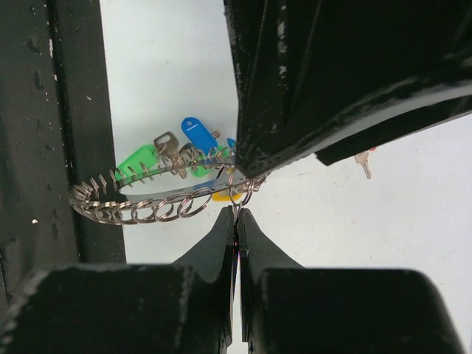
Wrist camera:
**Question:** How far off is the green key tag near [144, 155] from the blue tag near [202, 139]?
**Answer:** Roughly 60 mm.

